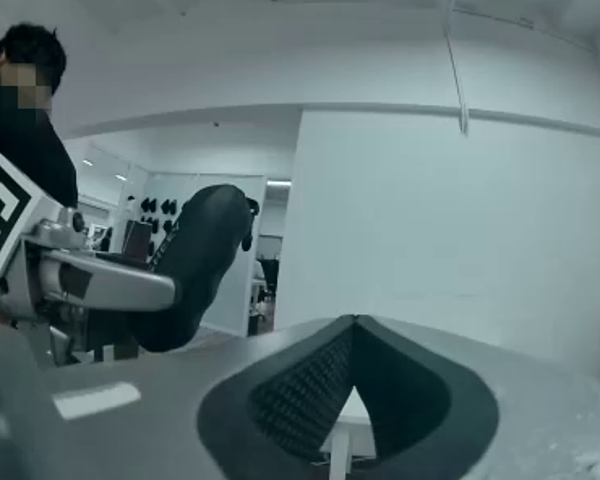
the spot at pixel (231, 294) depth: 367.5 cm
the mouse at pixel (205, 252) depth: 20.1 cm
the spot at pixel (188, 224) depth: 20.8 cm
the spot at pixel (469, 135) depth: 109.9 cm
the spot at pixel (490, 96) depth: 102.3 cm
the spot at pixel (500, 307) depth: 98.5 cm
